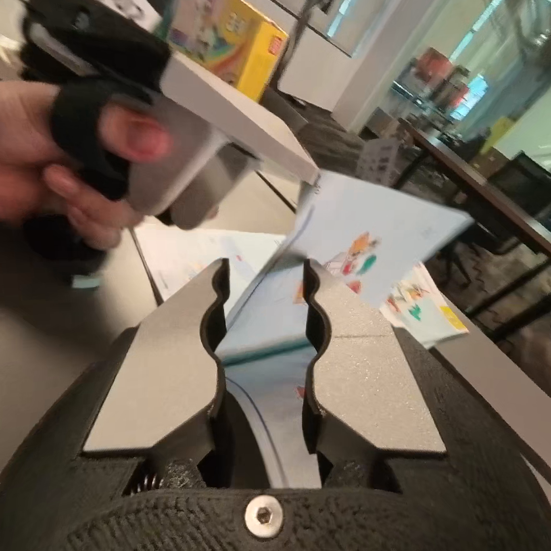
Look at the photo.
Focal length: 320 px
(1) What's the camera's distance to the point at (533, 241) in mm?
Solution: Approx. 1943 mm.
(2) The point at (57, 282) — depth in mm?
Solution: Approx. 178 mm.
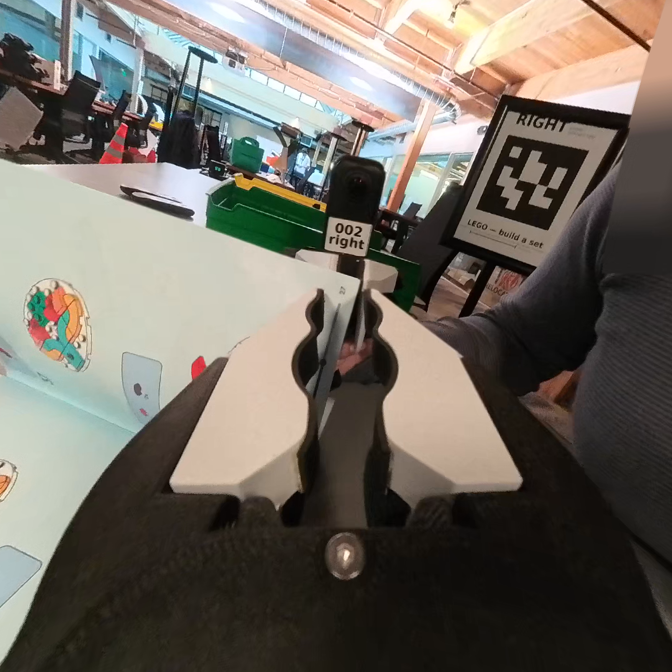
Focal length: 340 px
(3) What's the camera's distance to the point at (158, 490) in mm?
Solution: Approx. 65 mm.
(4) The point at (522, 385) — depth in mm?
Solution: Approx. 395 mm.
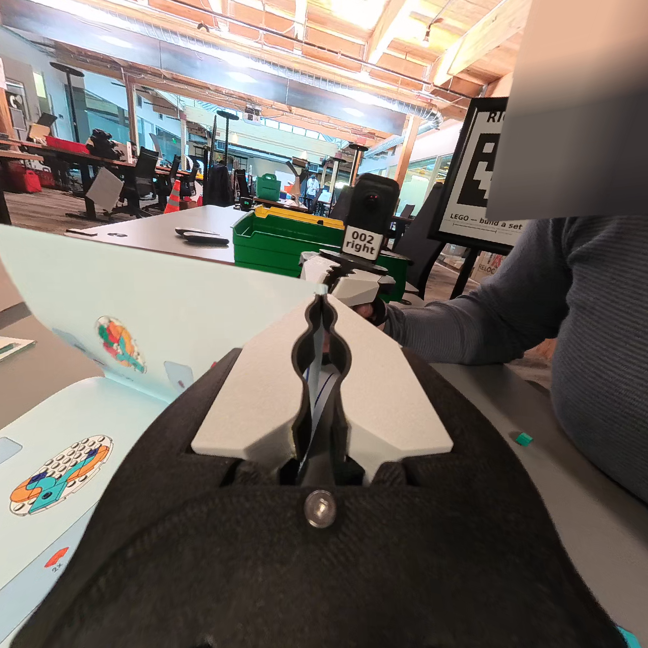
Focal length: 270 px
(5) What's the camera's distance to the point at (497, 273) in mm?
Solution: Approx. 355 mm.
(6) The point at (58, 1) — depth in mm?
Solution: Approx. 3851 mm.
